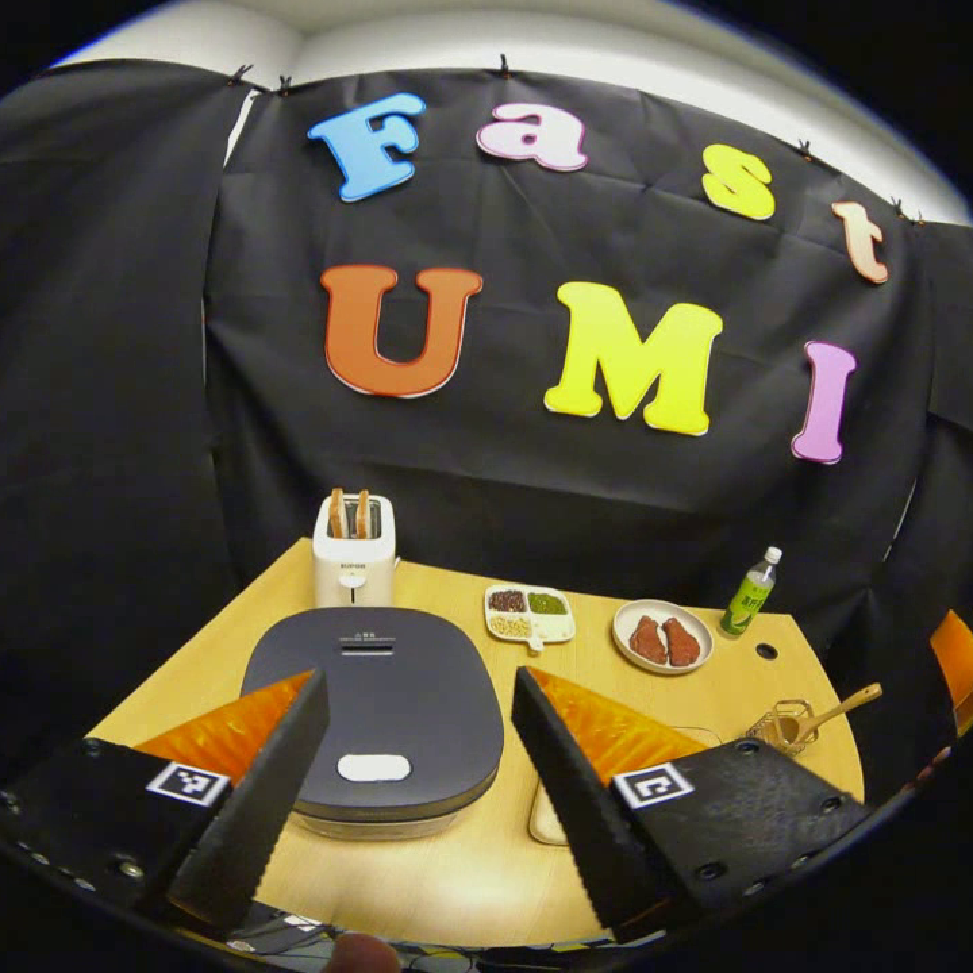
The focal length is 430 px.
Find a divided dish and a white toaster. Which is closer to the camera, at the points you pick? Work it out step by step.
Divided dish: pixel (530, 614), depth ~ 68.2 cm
White toaster: pixel (354, 556), depth ~ 55.3 cm
Compare the depths: 55.3 < 68.2
Closer to the camera: white toaster
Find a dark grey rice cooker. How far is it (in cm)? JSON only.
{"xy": [373, 676], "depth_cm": 30.8}
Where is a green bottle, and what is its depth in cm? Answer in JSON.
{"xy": [753, 592], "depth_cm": 56.5}
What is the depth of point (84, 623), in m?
0.628
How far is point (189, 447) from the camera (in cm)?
81.6
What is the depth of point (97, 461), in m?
0.623
